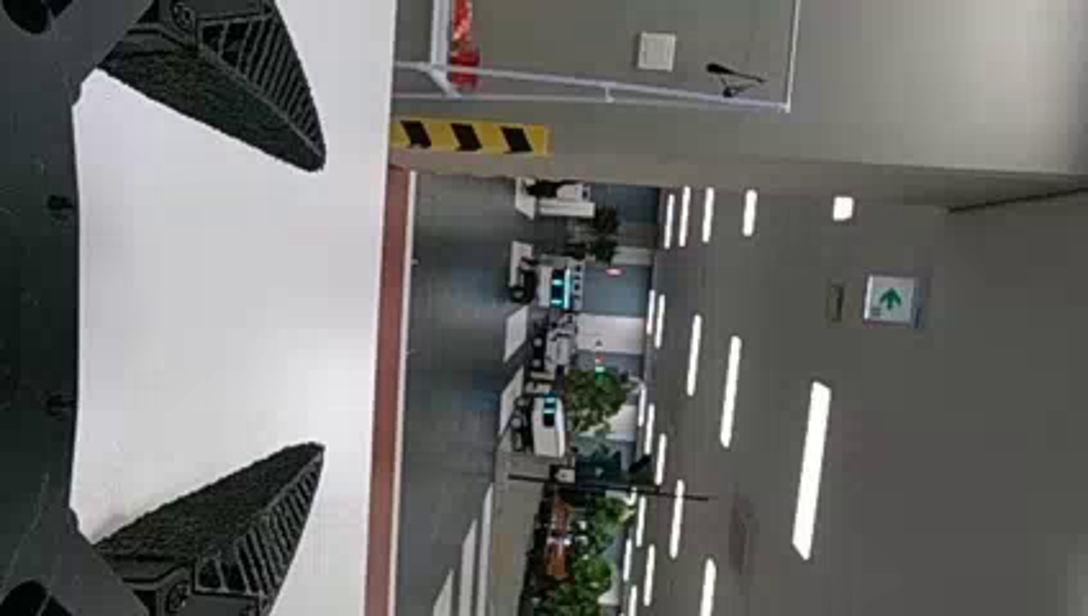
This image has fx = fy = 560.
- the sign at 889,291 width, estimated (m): 0.25
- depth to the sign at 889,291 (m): 2.81
